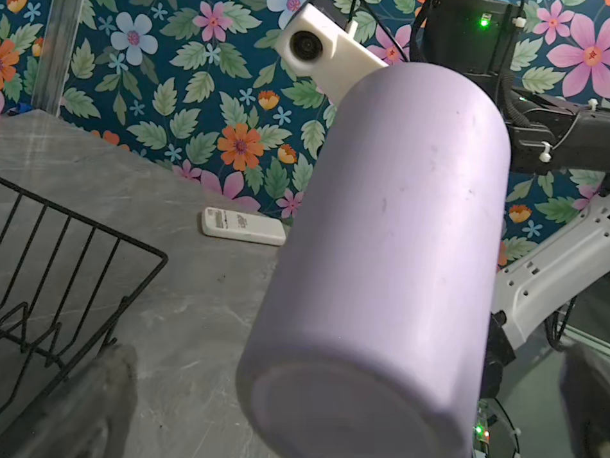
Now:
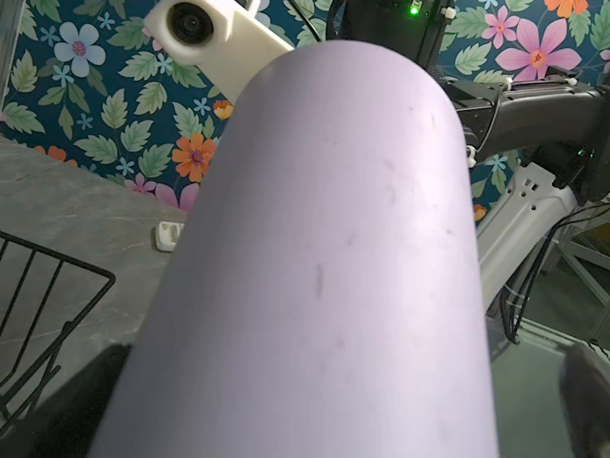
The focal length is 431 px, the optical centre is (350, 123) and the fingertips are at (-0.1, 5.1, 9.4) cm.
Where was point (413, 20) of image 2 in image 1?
[485, 31]
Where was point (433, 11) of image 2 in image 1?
[504, 22]
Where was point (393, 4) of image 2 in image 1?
[465, 18]
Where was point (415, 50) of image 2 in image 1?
[488, 58]
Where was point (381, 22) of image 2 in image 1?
[455, 35]
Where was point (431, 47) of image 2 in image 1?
[503, 54]
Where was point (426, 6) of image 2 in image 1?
[496, 18]
